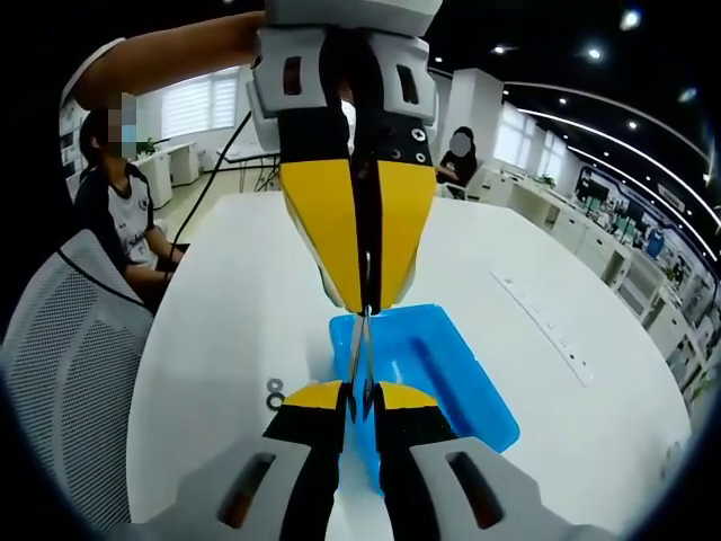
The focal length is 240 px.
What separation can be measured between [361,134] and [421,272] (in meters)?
0.337

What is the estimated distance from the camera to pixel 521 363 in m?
0.250

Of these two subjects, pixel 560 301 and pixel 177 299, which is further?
pixel 560 301

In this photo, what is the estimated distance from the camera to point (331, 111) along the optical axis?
65 mm

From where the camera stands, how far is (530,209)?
255.7cm

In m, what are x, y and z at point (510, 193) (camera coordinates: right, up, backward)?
(1.854, 1.026, -2.445)

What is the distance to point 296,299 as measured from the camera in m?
0.301

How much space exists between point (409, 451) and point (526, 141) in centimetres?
616.3

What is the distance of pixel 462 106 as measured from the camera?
3059mm

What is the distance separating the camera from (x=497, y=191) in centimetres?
269.8

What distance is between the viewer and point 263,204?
55.0cm

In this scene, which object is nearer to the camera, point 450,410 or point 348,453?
point 348,453

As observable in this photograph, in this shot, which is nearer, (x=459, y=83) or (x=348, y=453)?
(x=348, y=453)

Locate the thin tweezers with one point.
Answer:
(358, 344)

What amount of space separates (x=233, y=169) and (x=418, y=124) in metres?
4.688

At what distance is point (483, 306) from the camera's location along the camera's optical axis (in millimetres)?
340

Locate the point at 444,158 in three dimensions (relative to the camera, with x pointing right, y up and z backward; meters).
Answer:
(0.830, 1.190, -2.121)

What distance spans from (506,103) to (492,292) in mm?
5382
